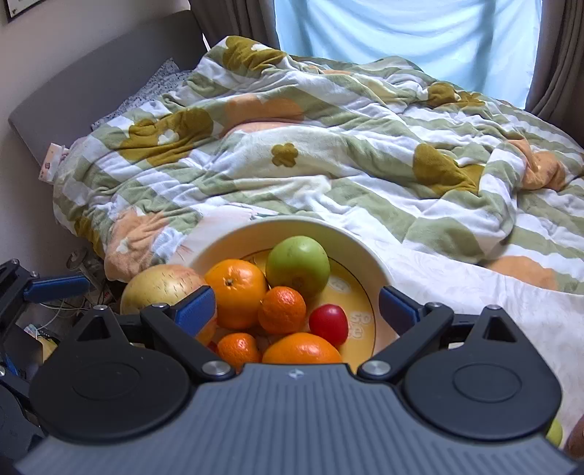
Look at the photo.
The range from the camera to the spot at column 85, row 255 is 89 cm.
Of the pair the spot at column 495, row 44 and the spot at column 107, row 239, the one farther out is the spot at column 495, row 44.
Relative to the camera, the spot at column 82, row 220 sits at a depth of 66 cm.
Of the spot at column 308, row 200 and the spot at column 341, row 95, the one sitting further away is the spot at column 341, row 95.
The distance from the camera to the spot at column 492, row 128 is 61 cm.
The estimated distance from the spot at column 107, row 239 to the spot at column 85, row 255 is 47 cm.
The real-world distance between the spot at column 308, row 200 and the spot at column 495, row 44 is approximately 116 cm.
